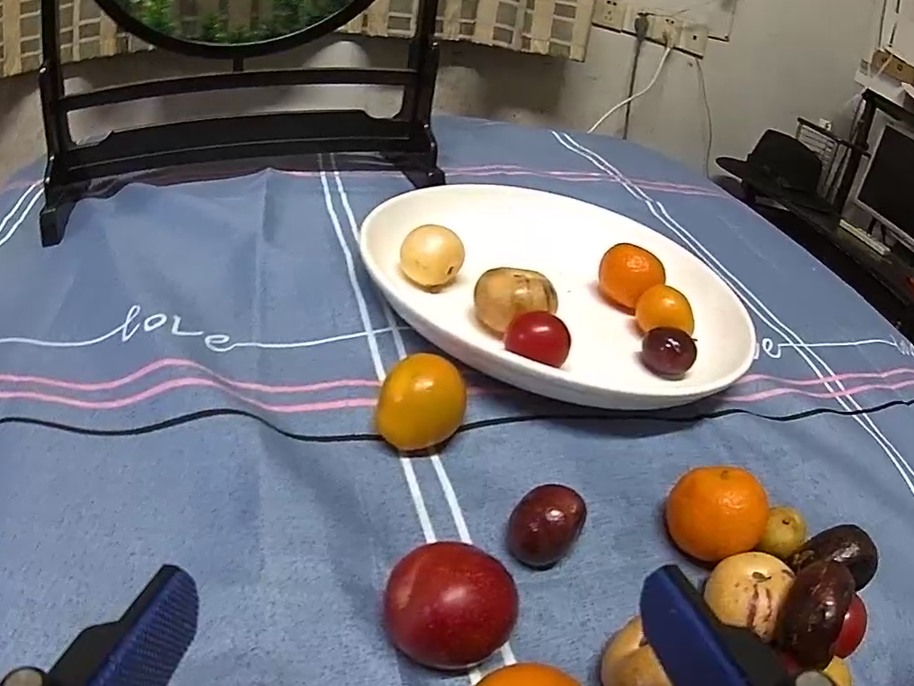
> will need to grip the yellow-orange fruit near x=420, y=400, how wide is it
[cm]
3.7 cm.
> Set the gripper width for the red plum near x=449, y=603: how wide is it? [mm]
41 mm.
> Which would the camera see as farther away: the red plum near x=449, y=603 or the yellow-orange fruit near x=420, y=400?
The yellow-orange fruit.
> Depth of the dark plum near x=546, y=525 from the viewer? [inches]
7.7 in.
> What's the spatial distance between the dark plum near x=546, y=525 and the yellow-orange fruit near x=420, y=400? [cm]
7.4 cm.
